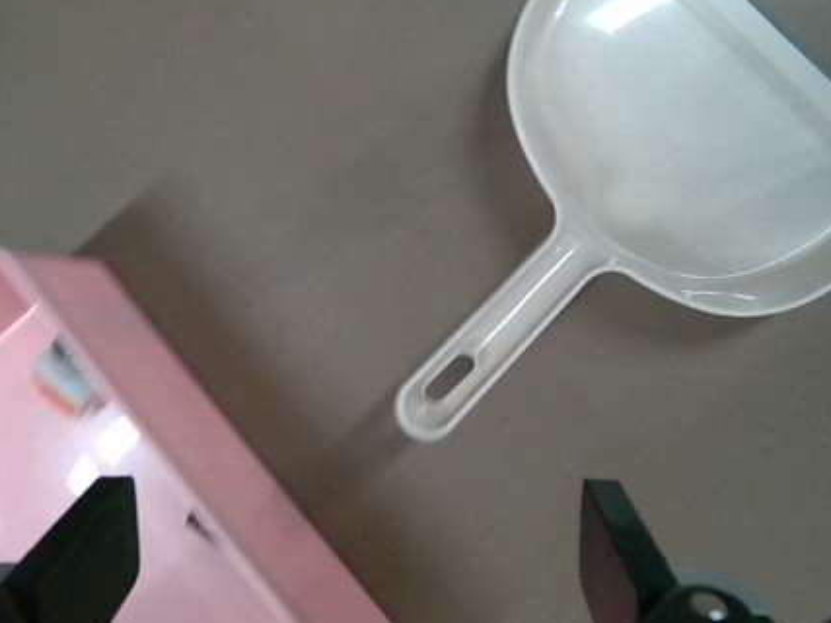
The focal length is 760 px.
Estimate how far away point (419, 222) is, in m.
0.441
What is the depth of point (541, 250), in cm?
43.2
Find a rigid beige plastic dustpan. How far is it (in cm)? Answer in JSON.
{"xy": [705, 166], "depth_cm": 42.4}
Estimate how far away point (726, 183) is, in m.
0.423
